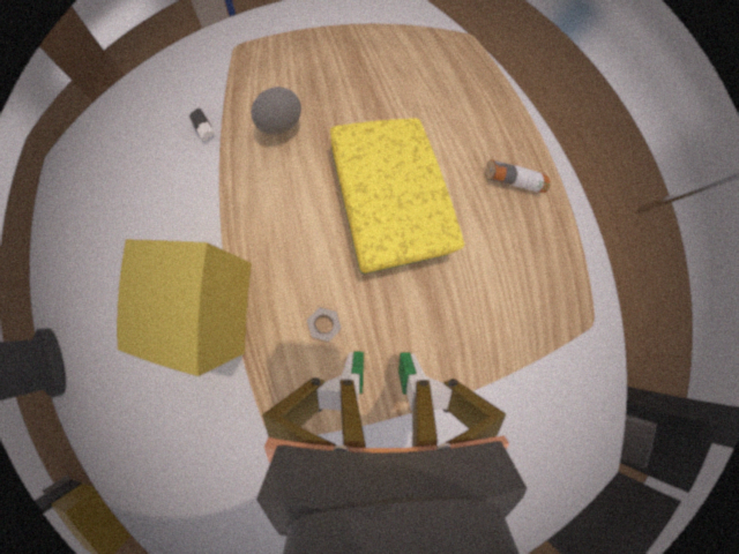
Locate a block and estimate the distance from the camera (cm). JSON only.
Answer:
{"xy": [181, 304], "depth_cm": 9.4}

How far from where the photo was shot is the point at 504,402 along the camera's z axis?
17.1 centimetres

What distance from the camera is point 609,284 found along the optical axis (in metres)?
0.20

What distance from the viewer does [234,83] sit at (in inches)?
6.87

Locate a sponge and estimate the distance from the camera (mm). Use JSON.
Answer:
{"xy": [393, 194], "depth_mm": 149}

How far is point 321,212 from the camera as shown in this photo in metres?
0.17

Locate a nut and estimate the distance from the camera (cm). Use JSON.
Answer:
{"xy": [323, 335], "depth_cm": 15.1}

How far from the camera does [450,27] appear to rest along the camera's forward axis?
220 mm

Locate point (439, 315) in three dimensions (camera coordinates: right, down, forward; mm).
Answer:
(49, 27, 171)

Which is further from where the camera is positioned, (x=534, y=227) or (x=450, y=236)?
(x=534, y=227)

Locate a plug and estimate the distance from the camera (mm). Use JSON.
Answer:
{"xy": [201, 124], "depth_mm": 156}

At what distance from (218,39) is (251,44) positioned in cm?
7.3

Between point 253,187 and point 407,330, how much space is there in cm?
15.3

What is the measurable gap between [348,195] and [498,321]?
0.472 ft

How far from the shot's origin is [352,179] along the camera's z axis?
14.7 cm

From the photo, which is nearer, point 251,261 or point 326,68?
point 251,261

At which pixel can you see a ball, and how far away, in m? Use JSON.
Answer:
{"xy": [276, 111], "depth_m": 0.140}

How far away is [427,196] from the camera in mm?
151

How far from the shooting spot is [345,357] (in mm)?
161

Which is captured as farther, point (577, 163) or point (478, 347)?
point (577, 163)

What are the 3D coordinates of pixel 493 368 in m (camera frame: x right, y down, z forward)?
(0.097, 0.072, 0.171)

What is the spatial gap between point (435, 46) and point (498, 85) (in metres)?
0.09

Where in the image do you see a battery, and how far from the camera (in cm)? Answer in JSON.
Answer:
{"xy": [516, 176], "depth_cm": 17.3}
